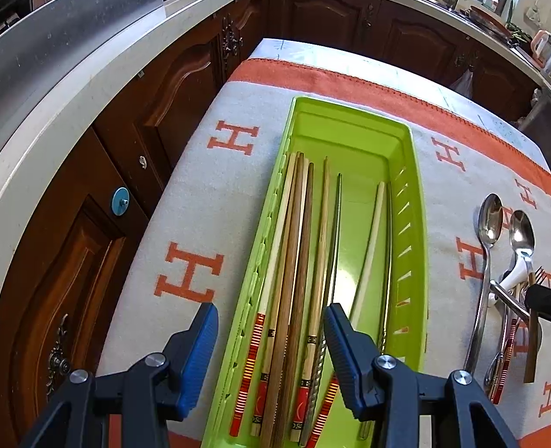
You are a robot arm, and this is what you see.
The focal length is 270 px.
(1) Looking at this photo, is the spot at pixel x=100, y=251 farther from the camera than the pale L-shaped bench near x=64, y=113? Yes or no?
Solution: yes
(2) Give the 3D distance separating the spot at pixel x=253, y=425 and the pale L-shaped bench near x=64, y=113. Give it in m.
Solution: 0.272 meters
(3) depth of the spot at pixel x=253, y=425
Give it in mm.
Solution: 139 millimeters
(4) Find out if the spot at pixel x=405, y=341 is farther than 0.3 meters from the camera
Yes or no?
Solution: no
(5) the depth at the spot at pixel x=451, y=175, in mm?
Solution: 266 millimeters
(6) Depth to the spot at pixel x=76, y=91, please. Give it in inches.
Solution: 6.3 inches
